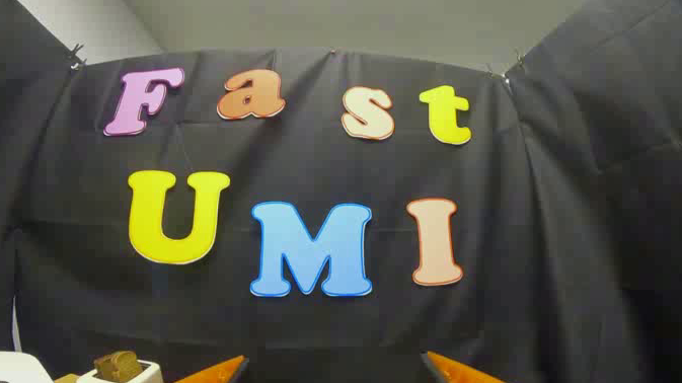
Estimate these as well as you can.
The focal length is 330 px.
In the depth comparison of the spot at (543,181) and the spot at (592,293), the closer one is the spot at (592,293).
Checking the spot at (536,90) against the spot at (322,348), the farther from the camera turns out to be the spot at (536,90).
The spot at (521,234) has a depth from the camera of 931 mm.
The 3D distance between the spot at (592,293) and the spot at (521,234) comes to 332 mm.
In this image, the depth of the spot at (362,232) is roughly 952 mm.
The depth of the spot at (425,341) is 840 mm.
